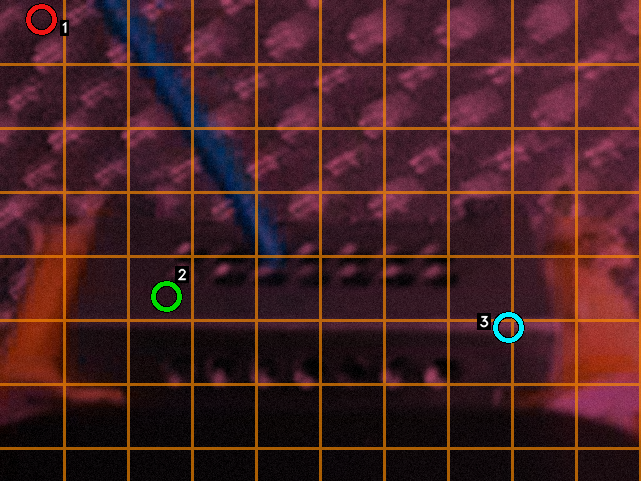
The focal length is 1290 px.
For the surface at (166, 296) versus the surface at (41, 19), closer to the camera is the surface at (166, 296).
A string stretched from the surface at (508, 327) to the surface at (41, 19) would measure 0.227 meters.
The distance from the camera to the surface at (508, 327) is 0.113 meters.
